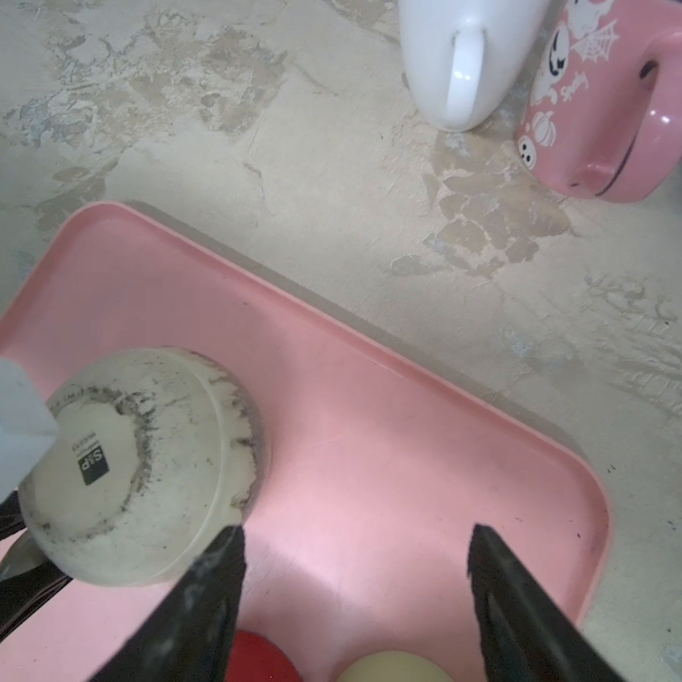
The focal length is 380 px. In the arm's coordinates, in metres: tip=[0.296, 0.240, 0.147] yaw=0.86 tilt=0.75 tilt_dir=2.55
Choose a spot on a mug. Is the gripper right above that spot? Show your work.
Mug: pixel (148, 472)
Going straight down, the gripper lands at: (378, 497)
Error right in the image ≈ -0.081 m
Error up in the image ≈ 0.016 m
Image right, in the arm's axes = (cos(yaw), sin(yaw)) = (cos(0.86), sin(0.86)) = (0.652, 0.758)
Image up, in the arm's axes = (-sin(yaw), cos(yaw)) = (-0.758, 0.652)
Move = error right * image right + error up * image up = -0.081 * (0.652, 0.758) + 0.016 * (-0.758, 0.652) = (-0.065, -0.051) m
Goal = tip + move = (0.296, 0.240) + (-0.065, -0.051) = (0.231, 0.189) m
Distance to move = sqrt((-0.065)^2 + (-0.051)^2) = 0.083 m
Lined up (within 0.02 m)? 0.083 >= 0.02, so no
